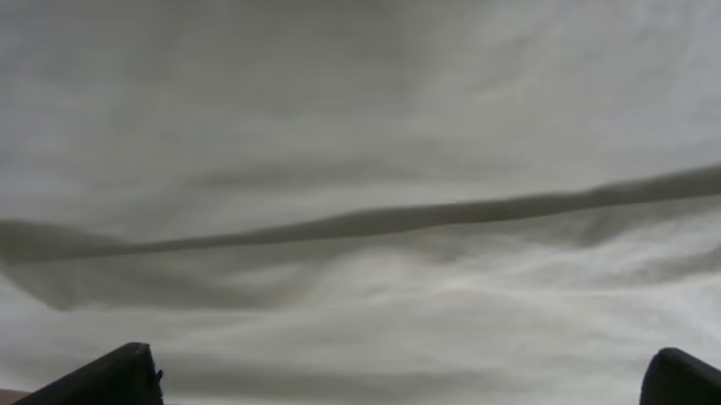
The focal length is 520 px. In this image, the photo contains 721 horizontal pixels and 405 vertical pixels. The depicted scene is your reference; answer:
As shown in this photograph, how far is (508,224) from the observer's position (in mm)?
198

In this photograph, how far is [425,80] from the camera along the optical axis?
0.195 metres

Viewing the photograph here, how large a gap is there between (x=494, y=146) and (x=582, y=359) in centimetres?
9.2

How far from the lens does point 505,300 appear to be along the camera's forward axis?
206 millimetres

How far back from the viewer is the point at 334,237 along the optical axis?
0.229 metres

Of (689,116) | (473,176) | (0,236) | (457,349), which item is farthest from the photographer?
(0,236)

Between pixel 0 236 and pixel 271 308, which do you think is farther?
pixel 0 236

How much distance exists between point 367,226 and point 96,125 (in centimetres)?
14.6

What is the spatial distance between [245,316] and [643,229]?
18.2 cm

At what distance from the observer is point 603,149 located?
17.7 centimetres

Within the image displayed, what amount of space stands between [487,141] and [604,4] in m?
0.061

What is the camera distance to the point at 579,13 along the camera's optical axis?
0.551 feet

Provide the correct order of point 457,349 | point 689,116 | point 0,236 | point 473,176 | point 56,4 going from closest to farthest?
point 689,116
point 473,176
point 457,349
point 56,4
point 0,236

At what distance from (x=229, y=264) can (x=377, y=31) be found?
130 millimetres

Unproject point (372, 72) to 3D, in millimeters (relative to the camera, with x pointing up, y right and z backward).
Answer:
(51, 5, -202)

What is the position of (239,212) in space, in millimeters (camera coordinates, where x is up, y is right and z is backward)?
(-4, -55, -244)

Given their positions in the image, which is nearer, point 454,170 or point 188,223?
point 454,170

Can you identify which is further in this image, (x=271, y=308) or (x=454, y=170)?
(x=271, y=308)

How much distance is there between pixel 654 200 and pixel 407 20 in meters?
0.110

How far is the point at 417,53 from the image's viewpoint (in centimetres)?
19.3

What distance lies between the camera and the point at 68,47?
25.5cm

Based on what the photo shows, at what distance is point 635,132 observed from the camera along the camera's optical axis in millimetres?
171

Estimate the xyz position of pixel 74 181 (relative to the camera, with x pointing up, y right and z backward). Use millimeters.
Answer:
(11, -147, -278)
